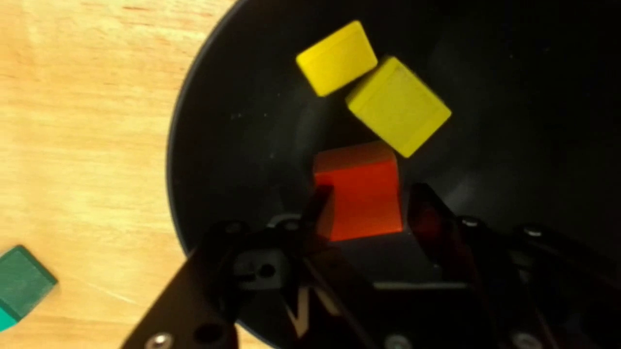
Input: 0.01 metres of clearance, enough for the red block at pixel (361, 189)? (yes/no)
Output: no
Input: I'd like to know which is nearer the camera: the single green block at pixel (21, 281) or the small yellow block at pixel (337, 57). Answer in a sentence.
Output: In this photo, of the single green block at pixel (21, 281) and the small yellow block at pixel (337, 57), the one closer to the camera is the small yellow block.
Input: Checking: how far is the red block at pixel (361, 189) from my camera right now, in meters? Roughly is fine. Answer in a sentence.
Output: Along the camera's viewing axis, the red block at pixel (361, 189) is 0.15 metres out.
Input: What is the depth value of the yellow cube, in meters? Roughly is fine. Answer in a sentence.
Output: The z-distance from the camera to the yellow cube is 0.14 metres.
Input: Longest visible extent of the red block at pixel (361, 189), in meters? Roughly is fine. Answer in a sentence.
Output: The maximum extent of the red block at pixel (361, 189) is roughly 0.04 metres.
